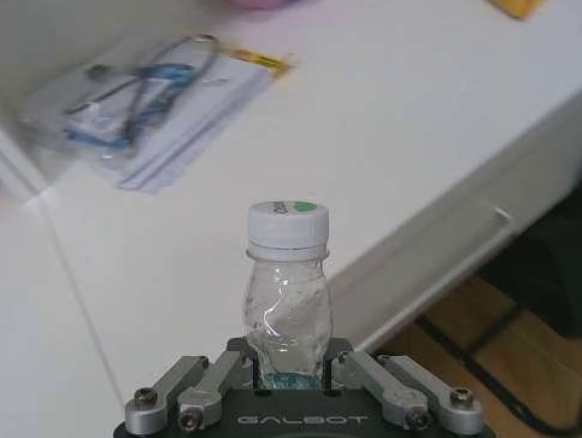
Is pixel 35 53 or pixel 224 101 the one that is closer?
pixel 224 101

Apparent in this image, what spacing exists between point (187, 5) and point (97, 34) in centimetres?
14.1

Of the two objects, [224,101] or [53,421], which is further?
[224,101]

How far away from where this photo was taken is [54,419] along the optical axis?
327mm

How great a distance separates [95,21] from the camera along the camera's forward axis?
2.230ft

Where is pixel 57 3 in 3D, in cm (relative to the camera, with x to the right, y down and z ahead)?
(-32.1, -29.6, 63.8)

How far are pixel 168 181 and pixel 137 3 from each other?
1.228 ft

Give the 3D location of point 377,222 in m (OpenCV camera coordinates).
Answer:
(0.069, 0.003, 0.385)

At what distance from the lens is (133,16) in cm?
70.5

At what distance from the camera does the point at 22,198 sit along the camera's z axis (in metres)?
0.53

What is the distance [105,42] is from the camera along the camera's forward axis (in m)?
0.70

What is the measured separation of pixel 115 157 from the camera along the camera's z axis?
50.9 cm

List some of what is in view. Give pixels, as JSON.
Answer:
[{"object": "bottle", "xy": [287, 291]}]

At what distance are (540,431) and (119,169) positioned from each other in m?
0.93

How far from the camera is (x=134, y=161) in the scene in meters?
0.50

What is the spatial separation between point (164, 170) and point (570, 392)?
961 mm

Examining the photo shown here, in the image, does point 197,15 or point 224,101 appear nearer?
point 224,101

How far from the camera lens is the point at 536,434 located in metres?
0.94
